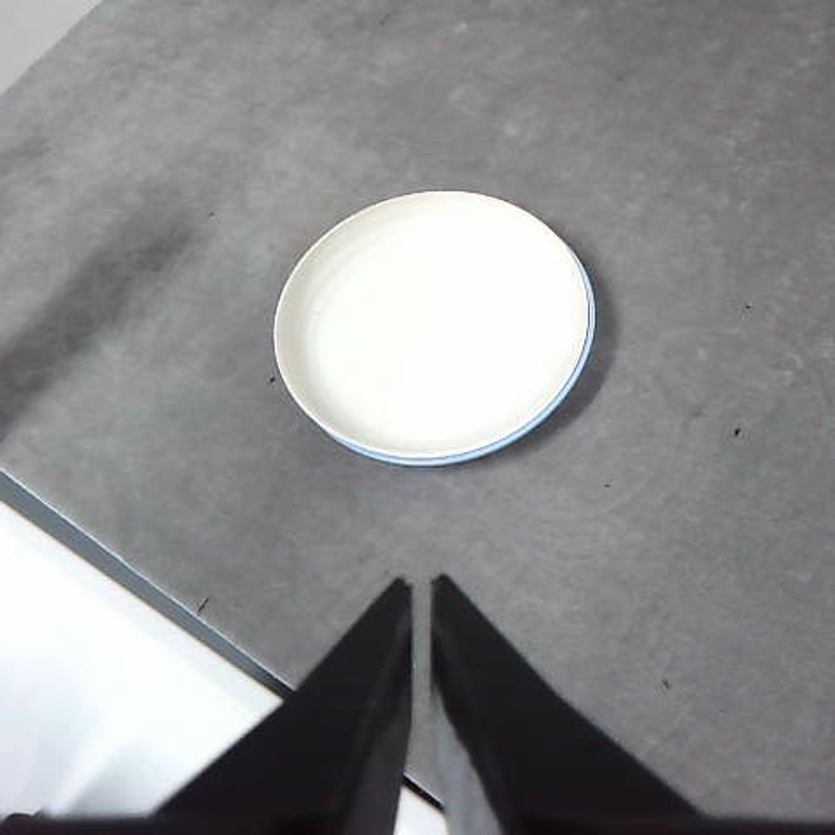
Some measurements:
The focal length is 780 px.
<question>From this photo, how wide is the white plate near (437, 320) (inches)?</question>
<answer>Best guess: 8.3 inches.</answer>
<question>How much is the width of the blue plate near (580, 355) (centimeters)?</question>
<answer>Just about 19.7 centimeters.</answer>
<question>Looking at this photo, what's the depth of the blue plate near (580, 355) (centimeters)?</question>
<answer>About 46.7 centimeters.</answer>
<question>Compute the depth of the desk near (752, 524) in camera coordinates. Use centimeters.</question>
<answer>Depth: 41.9 centimeters.</answer>
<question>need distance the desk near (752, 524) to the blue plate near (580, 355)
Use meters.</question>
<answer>They're about 0.133 meters apart.</answer>
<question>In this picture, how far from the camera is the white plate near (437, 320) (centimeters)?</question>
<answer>Depth: 51.9 centimeters.</answer>
